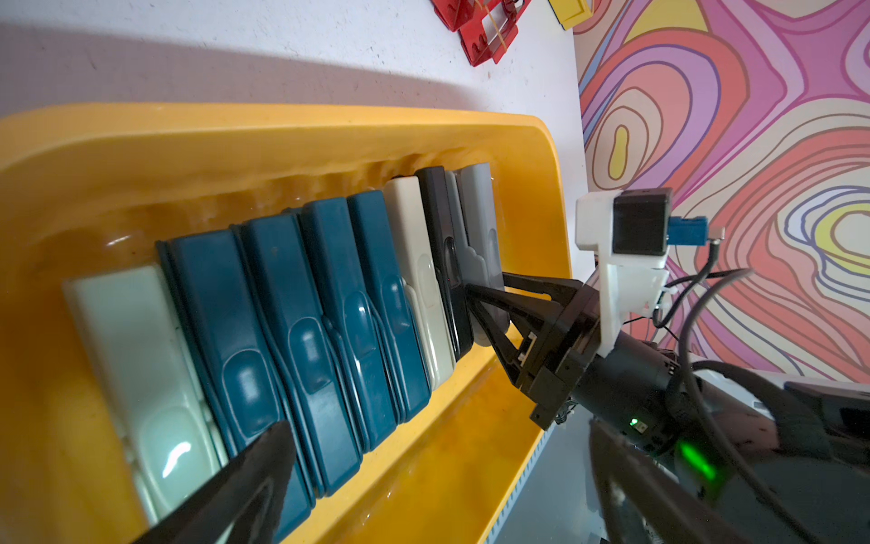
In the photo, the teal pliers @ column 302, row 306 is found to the left of the gripper.
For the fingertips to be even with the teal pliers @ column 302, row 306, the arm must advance 61 millimeters.
